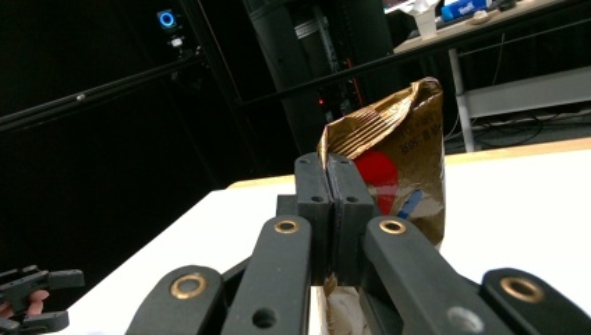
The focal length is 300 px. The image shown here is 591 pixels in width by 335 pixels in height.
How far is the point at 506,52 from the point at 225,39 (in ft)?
4.779

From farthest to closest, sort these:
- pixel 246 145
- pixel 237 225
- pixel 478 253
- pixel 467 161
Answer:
pixel 246 145
pixel 237 225
pixel 467 161
pixel 478 253

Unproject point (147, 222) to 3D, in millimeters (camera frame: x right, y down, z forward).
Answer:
(-627, 235, 1281)

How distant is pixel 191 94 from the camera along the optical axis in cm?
149.7

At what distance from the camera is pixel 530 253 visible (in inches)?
11.31

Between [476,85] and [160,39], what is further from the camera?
[476,85]

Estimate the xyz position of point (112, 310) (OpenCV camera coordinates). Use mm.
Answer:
(-293, 230, 483)

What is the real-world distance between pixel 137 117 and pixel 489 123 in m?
2.016

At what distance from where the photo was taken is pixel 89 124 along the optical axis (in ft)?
3.724

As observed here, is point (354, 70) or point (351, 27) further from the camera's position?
point (351, 27)

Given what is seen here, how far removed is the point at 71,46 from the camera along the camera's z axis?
1136 mm

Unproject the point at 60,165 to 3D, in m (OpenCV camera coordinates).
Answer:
(-0.825, -0.006, 1.058)

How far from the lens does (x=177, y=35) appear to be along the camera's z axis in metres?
1.456

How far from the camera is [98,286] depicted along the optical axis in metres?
0.575

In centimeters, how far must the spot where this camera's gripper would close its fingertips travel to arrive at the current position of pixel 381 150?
3.5

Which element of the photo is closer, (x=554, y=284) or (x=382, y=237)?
(x=382, y=237)

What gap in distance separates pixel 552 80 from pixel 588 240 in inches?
56.34

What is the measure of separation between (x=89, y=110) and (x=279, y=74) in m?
0.884

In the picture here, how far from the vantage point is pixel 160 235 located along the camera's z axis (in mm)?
678

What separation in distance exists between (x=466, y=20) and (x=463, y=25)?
14.3cm

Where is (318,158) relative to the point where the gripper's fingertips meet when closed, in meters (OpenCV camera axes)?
(0.001, -0.010, 0.010)

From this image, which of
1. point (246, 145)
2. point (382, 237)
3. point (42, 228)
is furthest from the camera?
point (246, 145)

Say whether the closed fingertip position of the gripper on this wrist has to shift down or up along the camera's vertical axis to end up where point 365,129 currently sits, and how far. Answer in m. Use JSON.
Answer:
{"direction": "up", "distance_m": 0.023}

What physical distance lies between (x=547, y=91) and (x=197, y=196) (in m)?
1.687

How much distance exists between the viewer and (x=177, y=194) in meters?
1.400

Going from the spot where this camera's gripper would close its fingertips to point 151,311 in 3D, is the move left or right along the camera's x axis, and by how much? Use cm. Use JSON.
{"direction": "left", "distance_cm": 3.3}

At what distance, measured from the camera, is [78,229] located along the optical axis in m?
1.087
